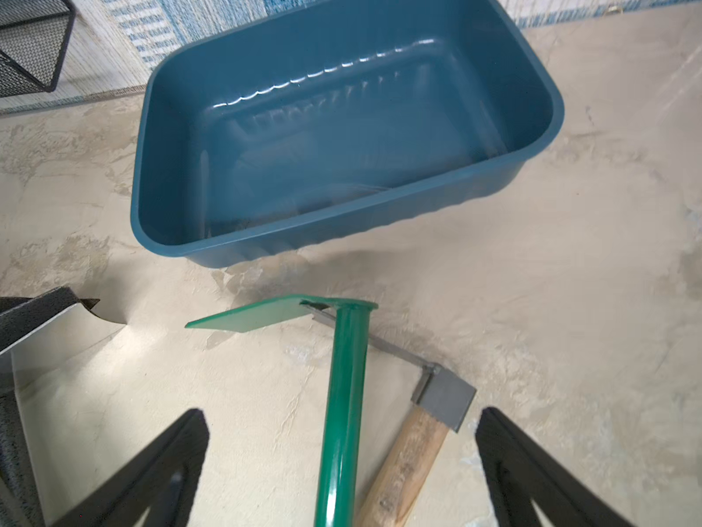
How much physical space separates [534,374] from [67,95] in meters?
0.720

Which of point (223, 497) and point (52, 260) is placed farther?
point (52, 260)

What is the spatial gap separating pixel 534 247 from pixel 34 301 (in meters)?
0.420

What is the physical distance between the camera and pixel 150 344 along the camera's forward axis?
0.918ft

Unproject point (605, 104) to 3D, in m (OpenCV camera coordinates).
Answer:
(0.257, -0.150, 0.307)

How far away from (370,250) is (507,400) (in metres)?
0.156

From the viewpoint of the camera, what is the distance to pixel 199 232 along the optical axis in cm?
30.7

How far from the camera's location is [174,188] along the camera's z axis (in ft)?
0.985

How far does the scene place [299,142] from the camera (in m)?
0.339

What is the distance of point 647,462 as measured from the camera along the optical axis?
0.663ft

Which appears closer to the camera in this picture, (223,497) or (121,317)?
(223,497)

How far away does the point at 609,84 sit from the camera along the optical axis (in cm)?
31.5

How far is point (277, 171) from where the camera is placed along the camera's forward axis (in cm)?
32.9

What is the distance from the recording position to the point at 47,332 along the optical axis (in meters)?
0.242

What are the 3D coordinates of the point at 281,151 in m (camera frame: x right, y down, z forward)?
(-0.080, -0.120, 0.338)

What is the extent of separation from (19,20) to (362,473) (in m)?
0.635

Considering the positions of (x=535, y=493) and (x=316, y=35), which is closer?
(x=535, y=493)

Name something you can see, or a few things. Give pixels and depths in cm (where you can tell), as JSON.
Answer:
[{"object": "green hoe", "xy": [345, 411], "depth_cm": 18.5}, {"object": "dark-teal storage box", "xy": [335, 229]}, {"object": "wooden-handled hoe", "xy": [407, 465], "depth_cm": 19.7}]
